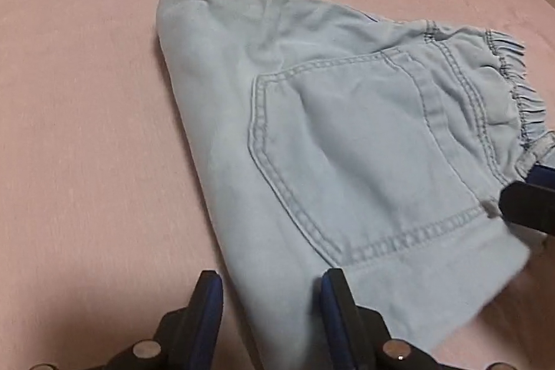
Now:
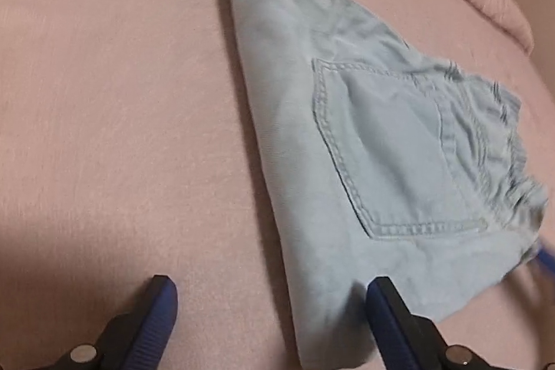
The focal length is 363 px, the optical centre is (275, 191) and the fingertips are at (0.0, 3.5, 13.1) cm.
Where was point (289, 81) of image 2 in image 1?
[218, 119]
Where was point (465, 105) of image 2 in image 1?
[451, 68]
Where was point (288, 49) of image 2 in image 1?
[214, 82]
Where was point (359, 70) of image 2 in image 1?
[312, 70]
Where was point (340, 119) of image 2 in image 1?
[291, 140]
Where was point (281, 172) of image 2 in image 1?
[223, 225]
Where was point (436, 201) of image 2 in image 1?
[422, 200]
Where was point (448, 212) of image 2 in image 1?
[441, 207]
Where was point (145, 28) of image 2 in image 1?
[83, 104]
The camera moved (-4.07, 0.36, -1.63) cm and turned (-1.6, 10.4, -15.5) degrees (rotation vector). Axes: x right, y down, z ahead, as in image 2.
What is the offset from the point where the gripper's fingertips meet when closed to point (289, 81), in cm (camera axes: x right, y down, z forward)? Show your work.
Match in image 1: (218, 119)
Lens distortion: small
With the camera's turn undone = (218, 119) rotated by (1.6, -10.4, 15.5) degrees = (172, 83)
Disparity in x = 172 − 289 = -117 px
Pixels from centre = 172 − 275 = -103 px
Depth = (focal length × move right − pixels from centre × move ahead) / disparity = (363 × (-4.07) − (-103) × (-1.63)) / (-117) = (-1477.41 − 167.89) / (-117) = -1645.3 / (-117) = 14.1 cm
Right of the camera = (x − centre x) × depth / focal length = (289 − 275) × 14.1 / 363 = 0.5 cm
Down from the camera = (y − centre y) × depth / focal length = (81 − 191) × 14.1 / 363 = -4.3 cm
Offset = (right, down, depth) − fingertips = (0.5, -4.3, 14.1) − (0.0, 3.5, 13.1) = (0.5, -7.8, 1.0) cm
Between the fingers? no
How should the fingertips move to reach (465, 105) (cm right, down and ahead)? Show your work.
Match in image 1: (451, 68)
Lens distortion: large, but it mostly cancels out here
With the camera's turn undone = (451, 68) rotated by (1.6, -10.4, 15.5) degrees = (402, 106)
Disparity in x = 402 − 465 = -63 px
Pixels from centre = 402 − 275 = 127 px
Depth = (focal length × move right − pixels from centre × move ahead) / disparity = (363 × (-4.07) − 127 × (-1.63)) / (-63) = (-1477.41 − (-207.01)) / (-63) = -1270.4 / (-63) = 20.2 cm
Right of the camera ≈ 12.0 cm
Down from the camera ≈ -5.4 cm
Offset = (right, down, depth) − fingertips = (12.0, -5.4, 20.2) − (0.0, 3.5, 13.1) = (12.0, -8.9, 7.1) cm
Between the fingers? no
